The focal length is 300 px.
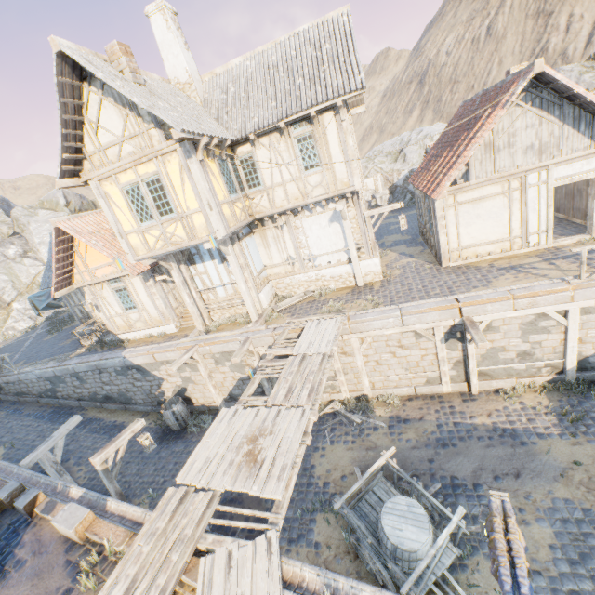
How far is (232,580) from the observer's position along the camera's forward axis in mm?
4207

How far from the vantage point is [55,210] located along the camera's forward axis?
1479 inches

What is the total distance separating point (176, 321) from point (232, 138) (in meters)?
8.85

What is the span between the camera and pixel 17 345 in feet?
71.7

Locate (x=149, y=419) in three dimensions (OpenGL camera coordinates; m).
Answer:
(-7.04, -5.80, -14.12)

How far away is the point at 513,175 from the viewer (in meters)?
10.5

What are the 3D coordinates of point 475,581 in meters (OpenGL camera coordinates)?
(3.62, -5.77, -6.05)

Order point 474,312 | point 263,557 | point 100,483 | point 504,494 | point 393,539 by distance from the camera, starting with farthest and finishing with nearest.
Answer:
1. point 100,483
2. point 474,312
3. point 393,539
4. point 504,494
5. point 263,557

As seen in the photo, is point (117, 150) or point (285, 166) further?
point (285, 166)

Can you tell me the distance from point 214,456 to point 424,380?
7.72m

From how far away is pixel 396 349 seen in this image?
10414 millimetres

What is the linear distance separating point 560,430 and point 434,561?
5.42m

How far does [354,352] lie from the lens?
10703mm

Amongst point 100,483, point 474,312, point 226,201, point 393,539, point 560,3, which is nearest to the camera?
point 393,539

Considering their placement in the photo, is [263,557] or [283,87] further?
[283,87]

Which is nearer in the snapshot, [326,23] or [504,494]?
[504,494]

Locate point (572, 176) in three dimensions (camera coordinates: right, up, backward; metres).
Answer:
(9.40, 4.15, -10.18)

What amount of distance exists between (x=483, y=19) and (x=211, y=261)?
7315 cm

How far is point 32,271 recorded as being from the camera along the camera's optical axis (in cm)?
3472

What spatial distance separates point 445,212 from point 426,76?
68.7 m

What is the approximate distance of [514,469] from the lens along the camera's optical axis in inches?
303

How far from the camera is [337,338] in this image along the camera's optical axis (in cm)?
930

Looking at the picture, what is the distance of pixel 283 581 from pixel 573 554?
6.14m
